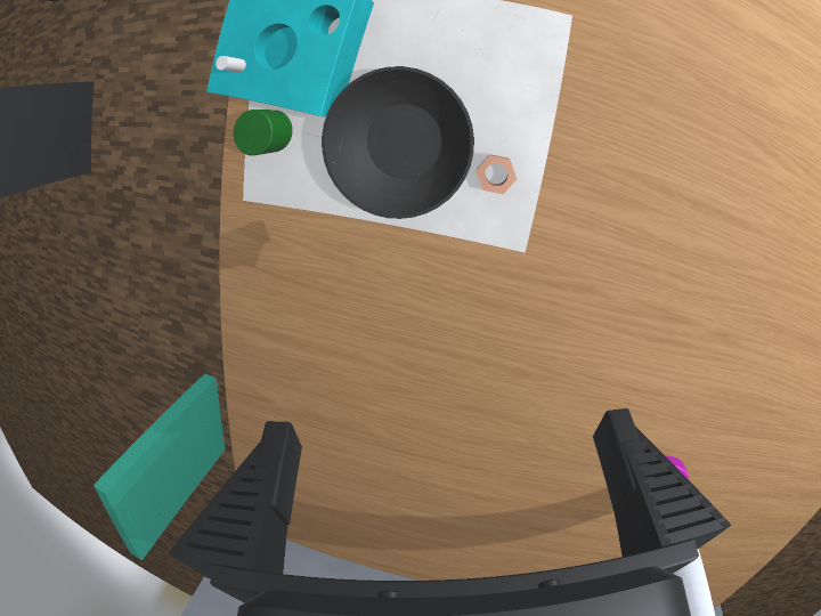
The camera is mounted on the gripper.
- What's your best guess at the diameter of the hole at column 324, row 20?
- 2.9cm
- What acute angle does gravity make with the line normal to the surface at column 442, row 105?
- 50 degrees
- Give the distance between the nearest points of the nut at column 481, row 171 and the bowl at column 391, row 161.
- 1.4cm
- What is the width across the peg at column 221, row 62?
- 1.3cm
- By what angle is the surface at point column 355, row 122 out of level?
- 45 degrees
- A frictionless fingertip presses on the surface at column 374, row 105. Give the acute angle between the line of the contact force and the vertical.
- 40 degrees
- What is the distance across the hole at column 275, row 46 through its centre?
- 4.4cm
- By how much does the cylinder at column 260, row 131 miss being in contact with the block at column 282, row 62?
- 0.8cm
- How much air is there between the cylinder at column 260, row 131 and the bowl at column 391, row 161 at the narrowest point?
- 4.9cm
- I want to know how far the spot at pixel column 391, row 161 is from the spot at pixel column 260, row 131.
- 12.6cm
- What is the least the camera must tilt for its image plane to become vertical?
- 63 degrees
